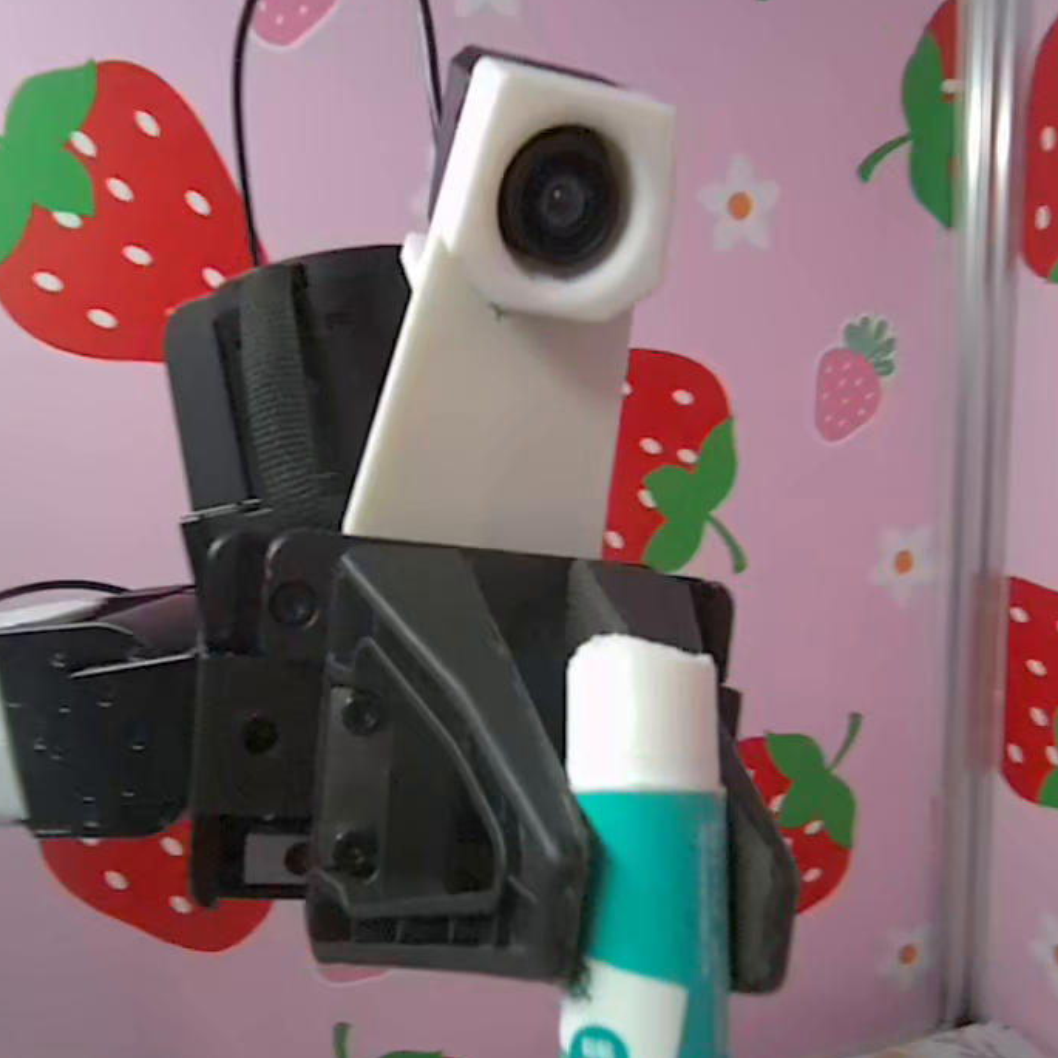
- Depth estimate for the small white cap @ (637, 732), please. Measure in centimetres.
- 14.0 cm
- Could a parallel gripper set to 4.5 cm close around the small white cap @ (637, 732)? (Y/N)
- Y
